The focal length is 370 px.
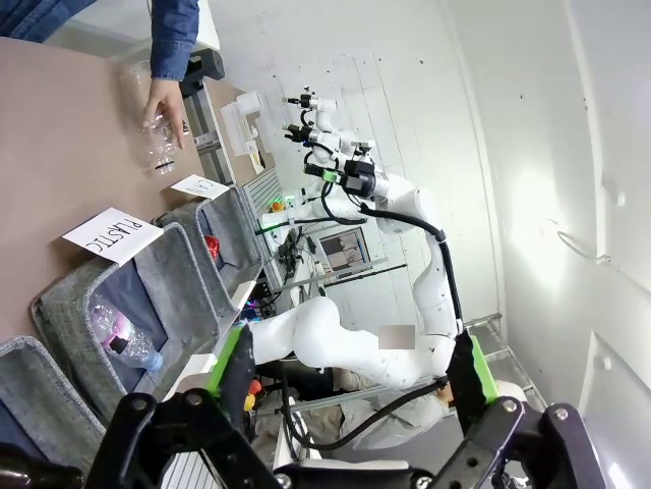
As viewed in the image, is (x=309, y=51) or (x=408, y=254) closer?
(x=309, y=51)

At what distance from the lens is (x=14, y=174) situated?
33.1cm

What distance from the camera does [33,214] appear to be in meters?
0.358

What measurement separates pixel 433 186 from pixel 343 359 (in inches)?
116.55

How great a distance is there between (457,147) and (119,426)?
365.5 centimetres

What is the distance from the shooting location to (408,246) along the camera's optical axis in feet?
11.836

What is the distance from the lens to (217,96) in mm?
1806

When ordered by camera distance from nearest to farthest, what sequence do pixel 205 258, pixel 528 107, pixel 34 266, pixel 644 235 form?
pixel 34 266 → pixel 205 258 → pixel 644 235 → pixel 528 107

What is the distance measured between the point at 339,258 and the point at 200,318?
89.59 inches

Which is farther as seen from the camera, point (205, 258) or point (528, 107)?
point (528, 107)

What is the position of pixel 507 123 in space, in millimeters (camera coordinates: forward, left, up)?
(2639, -1477, 1025)

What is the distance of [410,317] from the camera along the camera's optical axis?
390.3 centimetres

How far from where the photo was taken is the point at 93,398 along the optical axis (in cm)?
34.7

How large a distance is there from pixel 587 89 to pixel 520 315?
2.447 meters

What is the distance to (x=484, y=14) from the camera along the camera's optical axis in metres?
2.287

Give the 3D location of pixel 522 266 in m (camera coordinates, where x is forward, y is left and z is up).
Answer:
(3.090, -1.822, -0.153)

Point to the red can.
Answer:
[211,246]

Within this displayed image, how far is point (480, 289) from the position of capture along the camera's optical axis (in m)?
3.825
